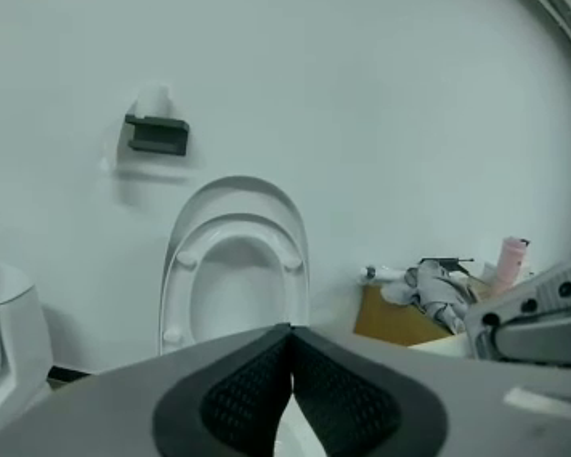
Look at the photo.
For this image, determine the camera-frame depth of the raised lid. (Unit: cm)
Approx. 61.3cm.

